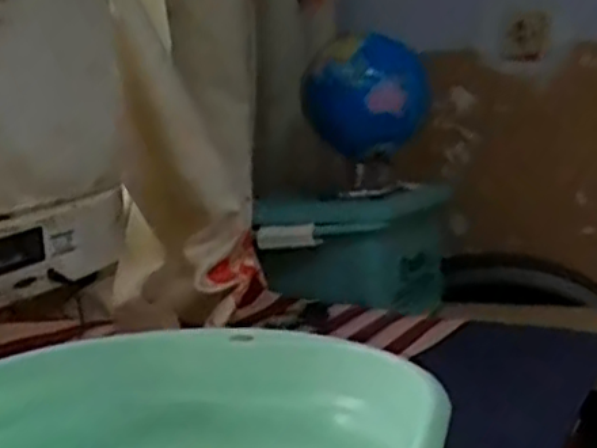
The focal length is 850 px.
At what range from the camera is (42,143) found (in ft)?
2.781

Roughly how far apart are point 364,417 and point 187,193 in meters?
0.444

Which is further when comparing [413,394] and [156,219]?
[156,219]

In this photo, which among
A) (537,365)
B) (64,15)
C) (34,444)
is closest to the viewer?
(34,444)

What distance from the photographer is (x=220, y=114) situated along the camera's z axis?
1.060 m

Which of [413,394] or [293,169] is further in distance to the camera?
[293,169]

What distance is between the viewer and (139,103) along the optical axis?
91.6 cm

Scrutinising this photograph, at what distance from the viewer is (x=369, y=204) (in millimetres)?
1240

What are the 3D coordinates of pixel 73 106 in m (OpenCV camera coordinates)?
(-0.228, -0.119, 0.865)

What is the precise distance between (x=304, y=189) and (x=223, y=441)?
772mm

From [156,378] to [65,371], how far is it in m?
0.064

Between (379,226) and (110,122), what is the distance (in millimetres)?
487

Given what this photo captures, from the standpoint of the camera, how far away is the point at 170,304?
969mm

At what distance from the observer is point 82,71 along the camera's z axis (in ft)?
2.855

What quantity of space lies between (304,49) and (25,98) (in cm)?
61.1

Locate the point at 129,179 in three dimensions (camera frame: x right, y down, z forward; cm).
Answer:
(-18.6, -4.9, 93.7)

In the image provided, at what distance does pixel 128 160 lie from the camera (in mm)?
929

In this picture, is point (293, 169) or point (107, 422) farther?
point (293, 169)

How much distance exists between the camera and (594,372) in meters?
1.003

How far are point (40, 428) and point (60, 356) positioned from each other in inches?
2.08

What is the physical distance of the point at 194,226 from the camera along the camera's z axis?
93.9cm

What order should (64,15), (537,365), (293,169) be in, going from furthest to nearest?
(293,169) → (537,365) → (64,15)

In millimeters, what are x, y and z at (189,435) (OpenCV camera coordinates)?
(-80, 154, 620)
